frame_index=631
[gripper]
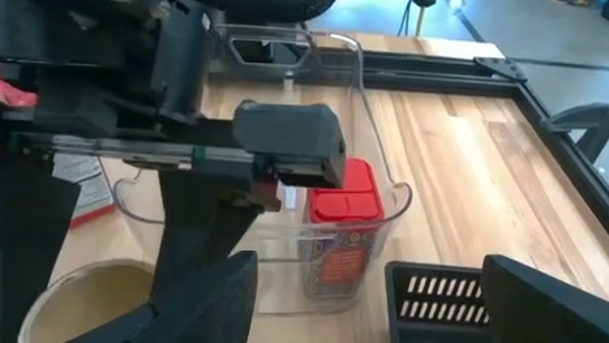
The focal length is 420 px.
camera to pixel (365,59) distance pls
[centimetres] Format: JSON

{"result_cm": 59.2}

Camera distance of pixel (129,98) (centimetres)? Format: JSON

{"result_cm": 15.3}

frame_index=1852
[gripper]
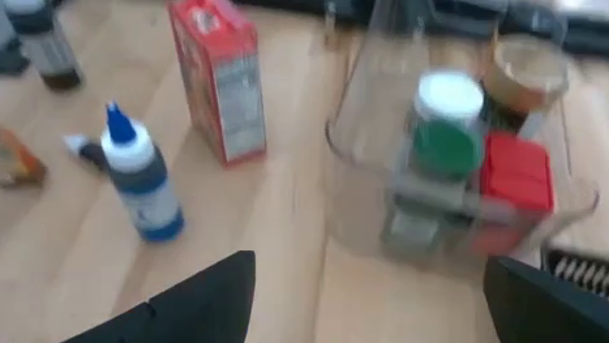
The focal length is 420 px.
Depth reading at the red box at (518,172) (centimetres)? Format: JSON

{"result_cm": 27.2}

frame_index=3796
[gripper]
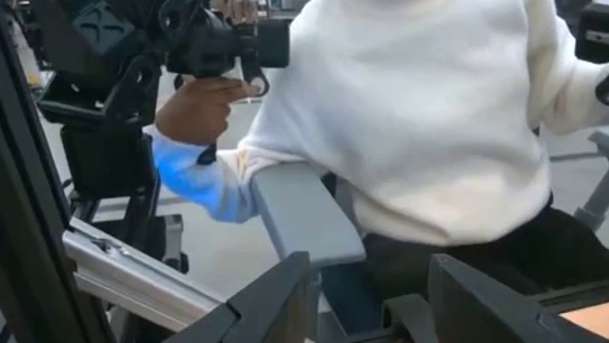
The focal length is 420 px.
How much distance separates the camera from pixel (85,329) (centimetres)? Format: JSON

{"result_cm": 19.5}

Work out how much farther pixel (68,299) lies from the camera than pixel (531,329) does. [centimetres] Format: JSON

{"result_cm": 12.1}

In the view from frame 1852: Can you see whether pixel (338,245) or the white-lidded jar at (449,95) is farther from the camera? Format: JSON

{"result": "pixel (338,245)"}

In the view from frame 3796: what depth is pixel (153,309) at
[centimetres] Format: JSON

{"result_cm": 20.6}

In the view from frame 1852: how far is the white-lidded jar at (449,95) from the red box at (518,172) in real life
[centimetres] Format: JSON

{"result_cm": 6.9}

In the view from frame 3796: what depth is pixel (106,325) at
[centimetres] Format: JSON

{"result_cm": 20.3}

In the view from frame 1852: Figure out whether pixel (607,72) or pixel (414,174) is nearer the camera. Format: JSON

{"result": "pixel (414,174)"}

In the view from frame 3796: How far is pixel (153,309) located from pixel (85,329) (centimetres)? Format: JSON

{"result_cm": 2.9}

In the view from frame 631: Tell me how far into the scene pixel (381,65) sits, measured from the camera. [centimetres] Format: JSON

{"result_cm": 58.9}

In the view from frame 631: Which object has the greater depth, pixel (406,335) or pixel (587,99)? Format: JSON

{"result": "pixel (587,99)"}

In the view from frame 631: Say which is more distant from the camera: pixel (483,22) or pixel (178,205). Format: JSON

{"result": "pixel (483,22)"}

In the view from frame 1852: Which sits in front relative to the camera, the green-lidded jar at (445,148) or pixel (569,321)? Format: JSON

{"result": "pixel (569,321)"}

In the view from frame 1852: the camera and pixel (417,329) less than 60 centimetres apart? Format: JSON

{"result": true}

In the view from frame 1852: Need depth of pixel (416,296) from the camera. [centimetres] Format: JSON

{"result_cm": 30.4}

